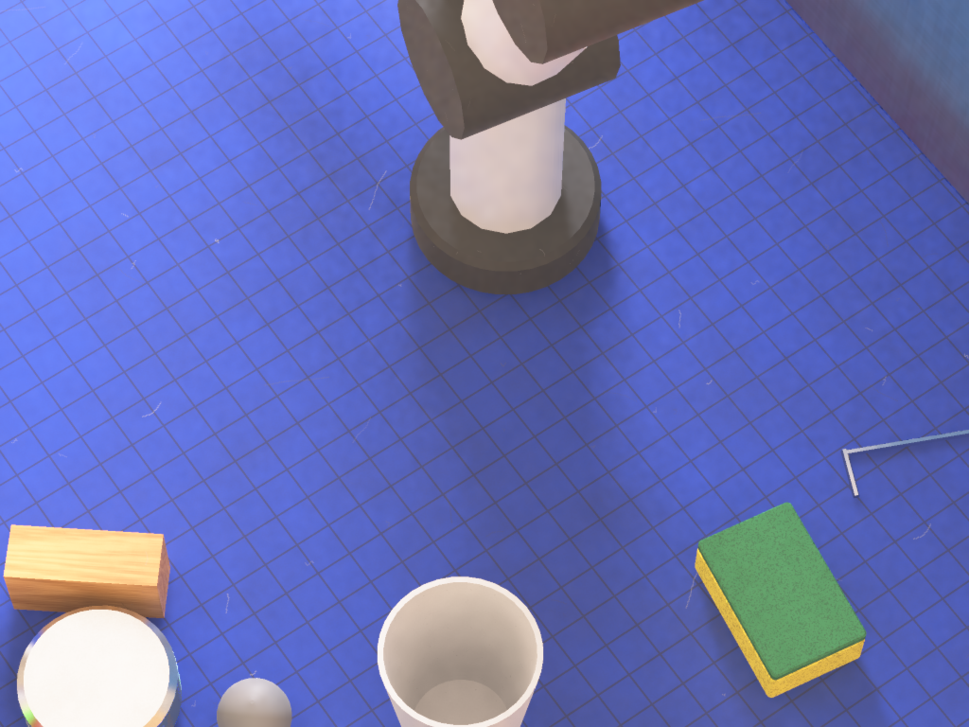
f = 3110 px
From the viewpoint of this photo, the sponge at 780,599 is 1.67 m away.
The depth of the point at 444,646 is 1.64 m.
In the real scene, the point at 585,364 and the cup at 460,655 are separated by 0.21 m, point to point.
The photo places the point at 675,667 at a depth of 1.68 m.
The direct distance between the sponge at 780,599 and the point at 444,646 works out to 0.18 m.
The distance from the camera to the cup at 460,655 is 1.65 m.
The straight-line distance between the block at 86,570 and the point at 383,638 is 0.18 m.
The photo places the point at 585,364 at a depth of 1.77 m.
